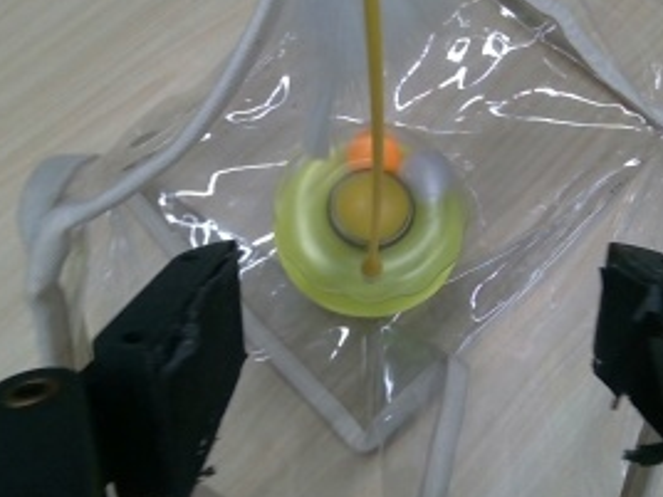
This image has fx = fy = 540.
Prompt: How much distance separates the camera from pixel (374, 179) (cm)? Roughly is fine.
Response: 23 cm.

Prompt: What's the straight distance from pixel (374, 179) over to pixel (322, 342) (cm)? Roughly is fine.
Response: 9 cm.

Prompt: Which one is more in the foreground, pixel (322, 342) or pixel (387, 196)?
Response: Pixel (387, 196).

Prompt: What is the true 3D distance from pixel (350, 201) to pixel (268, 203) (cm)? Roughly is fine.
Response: 8 cm.

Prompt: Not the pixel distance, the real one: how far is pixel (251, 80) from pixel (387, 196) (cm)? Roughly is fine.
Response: 13 cm.

